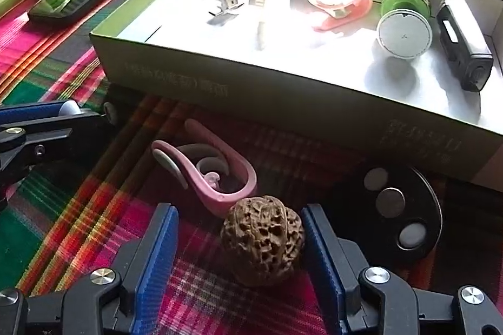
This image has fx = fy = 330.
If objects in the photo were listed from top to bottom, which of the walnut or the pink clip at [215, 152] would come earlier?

the pink clip

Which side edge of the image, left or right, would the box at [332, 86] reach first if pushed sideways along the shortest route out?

right

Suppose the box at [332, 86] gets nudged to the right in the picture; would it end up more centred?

no

